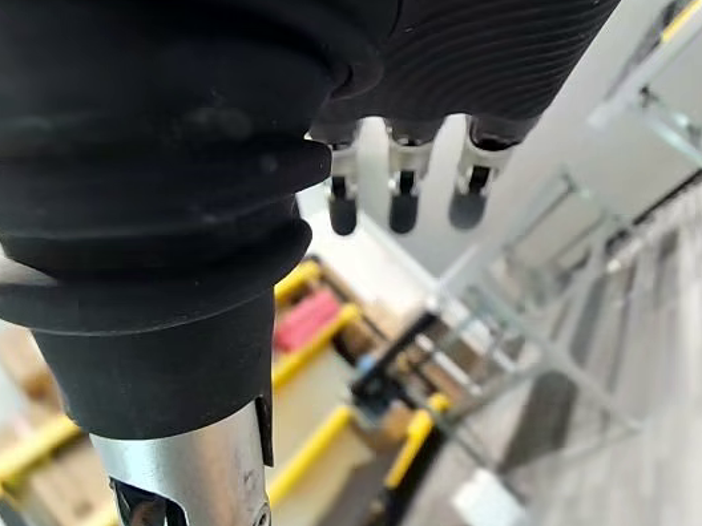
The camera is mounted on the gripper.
[request] Tell me how far into the scene the spot at pixel x=391, y=85 sits, measured from the camera. (Unit: cm) Round it. Use a full sentence.
[reply] The photo places the spot at pixel x=391, y=85 at a depth of 9 cm.
[request] If I'm looking through this camera, how far away is the spot at pixel x=186, y=462, in cm? Round it. Use a full sentence.
[reply] Along the camera's viewing axis, the spot at pixel x=186, y=462 is 8 cm out.
[request] So how far away from us is the spot at pixel x=164, y=413 in this picture, in cm? Round it. Use a full sentence.
[reply] The depth of the spot at pixel x=164, y=413 is 7 cm.
[request] Let me know the depth of the spot at pixel x=229, y=227. (Unit: cm) Round it. Use a full sentence.
[reply] The z-distance from the camera to the spot at pixel x=229, y=227 is 6 cm.
